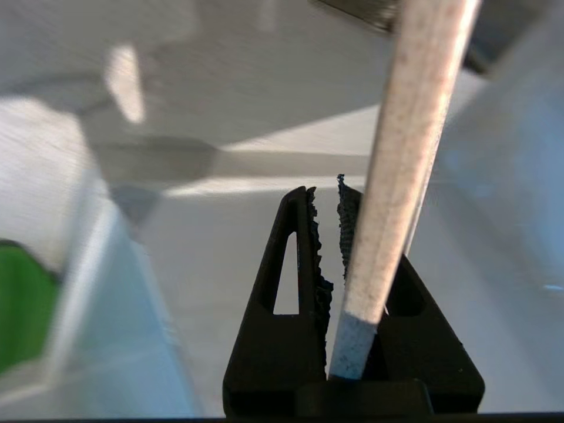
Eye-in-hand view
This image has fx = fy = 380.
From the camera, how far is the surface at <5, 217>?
312 millimetres
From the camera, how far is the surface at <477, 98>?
563 millimetres
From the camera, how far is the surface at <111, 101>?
286 millimetres
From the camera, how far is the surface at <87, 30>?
238 millimetres
